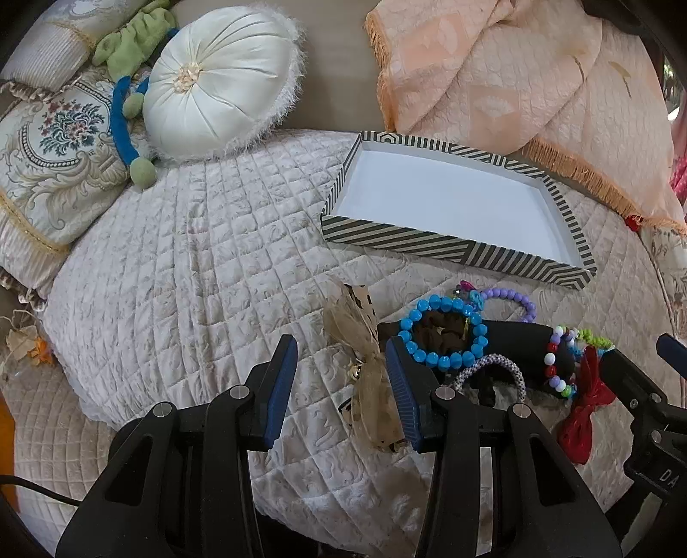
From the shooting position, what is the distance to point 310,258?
0.263 meters

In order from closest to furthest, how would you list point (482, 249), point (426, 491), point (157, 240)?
point (426, 491)
point (482, 249)
point (157, 240)

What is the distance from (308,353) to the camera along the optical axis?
19.9 cm

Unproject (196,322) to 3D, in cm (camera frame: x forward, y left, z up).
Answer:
(21.8, 13.3, -3.7)

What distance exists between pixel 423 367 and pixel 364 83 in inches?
21.02

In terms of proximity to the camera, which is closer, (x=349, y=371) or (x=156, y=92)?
(x=349, y=371)

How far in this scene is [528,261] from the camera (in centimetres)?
21.7

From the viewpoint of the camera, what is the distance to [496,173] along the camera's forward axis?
1.164 ft

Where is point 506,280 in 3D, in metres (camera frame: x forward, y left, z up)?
(0.238, -0.173, 0.001)

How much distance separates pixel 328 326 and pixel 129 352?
0.211m

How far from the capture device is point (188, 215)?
0.319 m

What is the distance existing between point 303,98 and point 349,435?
0.598 metres

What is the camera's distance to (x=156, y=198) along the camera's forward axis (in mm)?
368

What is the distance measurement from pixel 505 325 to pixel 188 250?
332 mm

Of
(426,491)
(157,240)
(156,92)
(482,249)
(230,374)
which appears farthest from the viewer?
(156,92)

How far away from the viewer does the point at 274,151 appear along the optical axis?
42.0 cm

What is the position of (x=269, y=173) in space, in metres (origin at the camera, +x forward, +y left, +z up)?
(0.374, 0.109, 0.166)

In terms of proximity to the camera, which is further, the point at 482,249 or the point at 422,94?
the point at 422,94

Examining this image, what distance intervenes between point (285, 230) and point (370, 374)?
0.641ft

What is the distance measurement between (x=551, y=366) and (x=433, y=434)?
0.152 m

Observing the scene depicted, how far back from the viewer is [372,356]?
0.168 m

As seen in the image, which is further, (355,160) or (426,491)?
(355,160)

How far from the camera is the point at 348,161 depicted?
1.058 ft
